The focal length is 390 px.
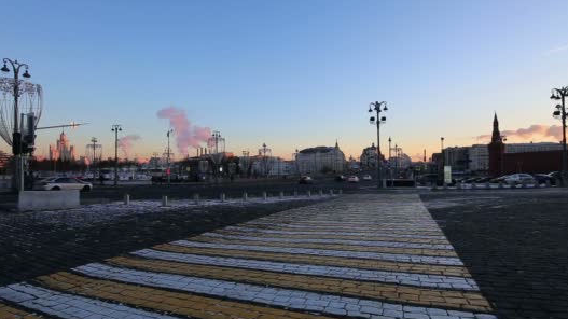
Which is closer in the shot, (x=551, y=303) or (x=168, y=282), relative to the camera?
(x=551, y=303)

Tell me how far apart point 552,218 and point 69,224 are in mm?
15817

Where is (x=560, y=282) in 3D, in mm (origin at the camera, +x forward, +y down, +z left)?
(5600, 1733, -3877)

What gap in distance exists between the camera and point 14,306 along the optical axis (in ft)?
15.7

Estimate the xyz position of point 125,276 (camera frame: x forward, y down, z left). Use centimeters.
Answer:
(623, 188, 254)

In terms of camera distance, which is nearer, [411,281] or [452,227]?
[411,281]

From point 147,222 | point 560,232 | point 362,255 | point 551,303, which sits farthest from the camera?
point 147,222

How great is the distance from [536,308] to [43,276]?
6.96 metres

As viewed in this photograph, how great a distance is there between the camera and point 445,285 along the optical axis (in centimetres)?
564

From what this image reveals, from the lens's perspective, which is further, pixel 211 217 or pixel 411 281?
pixel 211 217

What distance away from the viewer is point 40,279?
602cm

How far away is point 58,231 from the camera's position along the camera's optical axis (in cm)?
1100

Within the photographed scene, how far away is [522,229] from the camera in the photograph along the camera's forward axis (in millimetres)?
10955

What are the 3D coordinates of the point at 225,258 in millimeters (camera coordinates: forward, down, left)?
(7521, 1901, 1122)

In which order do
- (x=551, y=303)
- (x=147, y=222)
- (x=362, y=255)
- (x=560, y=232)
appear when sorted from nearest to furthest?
1. (x=551, y=303)
2. (x=362, y=255)
3. (x=560, y=232)
4. (x=147, y=222)

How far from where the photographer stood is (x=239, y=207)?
61.9ft

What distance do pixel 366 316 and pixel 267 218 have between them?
10.0 metres

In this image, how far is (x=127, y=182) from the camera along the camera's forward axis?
230 feet

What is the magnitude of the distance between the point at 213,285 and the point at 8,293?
9.21ft

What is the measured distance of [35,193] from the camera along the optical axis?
17.2 m

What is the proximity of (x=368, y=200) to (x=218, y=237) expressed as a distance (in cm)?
1477

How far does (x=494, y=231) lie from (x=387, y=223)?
117 inches

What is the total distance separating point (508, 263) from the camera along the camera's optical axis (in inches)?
269
